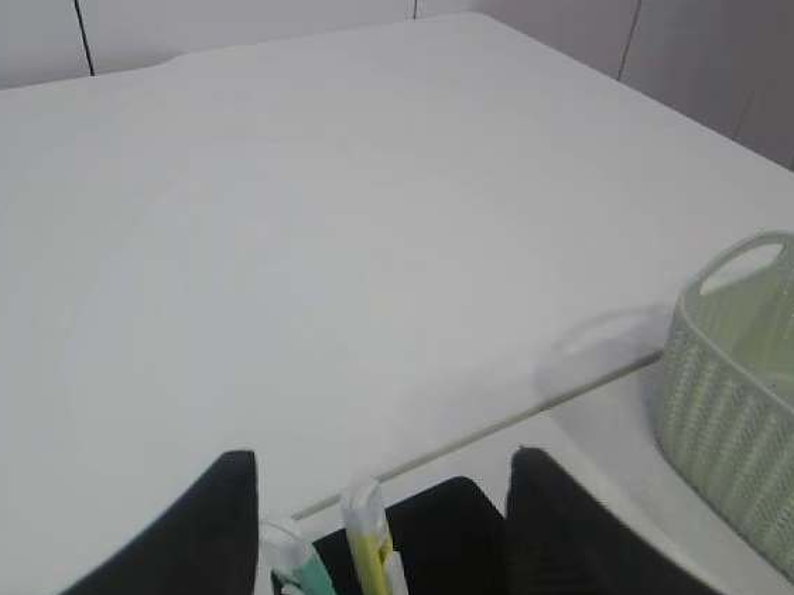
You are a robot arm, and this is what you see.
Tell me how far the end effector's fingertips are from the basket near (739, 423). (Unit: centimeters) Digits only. 24
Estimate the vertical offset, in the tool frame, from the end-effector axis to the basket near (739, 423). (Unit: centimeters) 8 down
